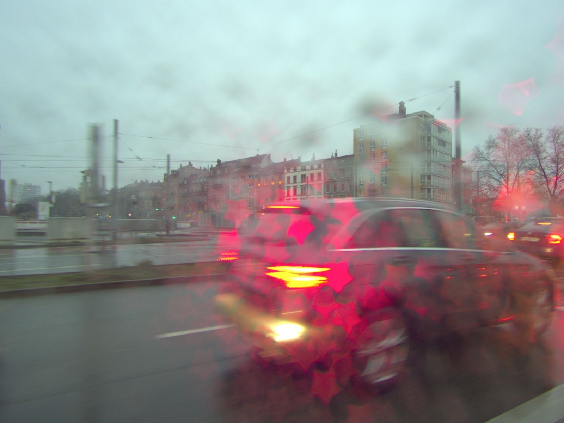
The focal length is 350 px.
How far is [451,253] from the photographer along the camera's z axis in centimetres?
350

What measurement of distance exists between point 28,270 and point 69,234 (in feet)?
36.1

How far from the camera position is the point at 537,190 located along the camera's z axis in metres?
17.5

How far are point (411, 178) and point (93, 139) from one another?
7342 centimetres

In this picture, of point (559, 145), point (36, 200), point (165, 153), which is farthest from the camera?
point (36, 200)

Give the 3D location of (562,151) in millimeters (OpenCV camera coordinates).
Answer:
(13432, -2775, 16799)

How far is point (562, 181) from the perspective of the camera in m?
16.9

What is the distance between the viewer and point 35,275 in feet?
24.1

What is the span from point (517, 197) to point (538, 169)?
1582 millimetres

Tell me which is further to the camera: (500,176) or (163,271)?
(500,176)

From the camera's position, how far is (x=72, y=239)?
55.0 feet

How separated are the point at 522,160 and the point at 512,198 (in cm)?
193

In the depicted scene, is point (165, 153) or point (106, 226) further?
point (165, 153)

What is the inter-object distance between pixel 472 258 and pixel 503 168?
688 inches

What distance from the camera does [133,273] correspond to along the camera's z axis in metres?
7.60

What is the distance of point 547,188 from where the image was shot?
17.2m

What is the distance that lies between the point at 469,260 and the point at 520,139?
17731 millimetres

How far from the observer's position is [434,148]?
7790cm

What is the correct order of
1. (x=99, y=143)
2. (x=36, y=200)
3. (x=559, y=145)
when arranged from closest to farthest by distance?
1. (x=99, y=143)
2. (x=559, y=145)
3. (x=36, y=200)

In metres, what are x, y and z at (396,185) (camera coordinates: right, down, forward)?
(25.08, -5.40, 76.35)

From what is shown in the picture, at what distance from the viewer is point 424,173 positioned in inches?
3019

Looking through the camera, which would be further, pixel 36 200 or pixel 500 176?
pixel 36 200

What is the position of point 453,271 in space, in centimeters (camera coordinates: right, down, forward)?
(175, 59, 356)
